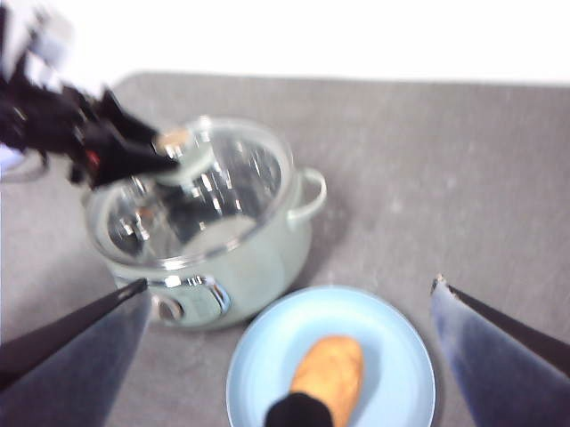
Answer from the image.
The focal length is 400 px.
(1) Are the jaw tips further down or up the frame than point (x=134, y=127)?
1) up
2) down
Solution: 2
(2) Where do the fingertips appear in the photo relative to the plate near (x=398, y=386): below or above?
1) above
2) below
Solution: 1
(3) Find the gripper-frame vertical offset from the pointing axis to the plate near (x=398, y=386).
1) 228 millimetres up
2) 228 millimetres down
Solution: 2
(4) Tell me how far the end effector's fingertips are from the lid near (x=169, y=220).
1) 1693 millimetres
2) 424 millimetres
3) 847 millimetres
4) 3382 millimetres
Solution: 2
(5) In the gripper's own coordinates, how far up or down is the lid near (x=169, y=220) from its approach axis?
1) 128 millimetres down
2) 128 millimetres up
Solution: 1
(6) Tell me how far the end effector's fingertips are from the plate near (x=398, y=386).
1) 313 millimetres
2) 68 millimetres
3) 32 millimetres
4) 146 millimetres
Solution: 1
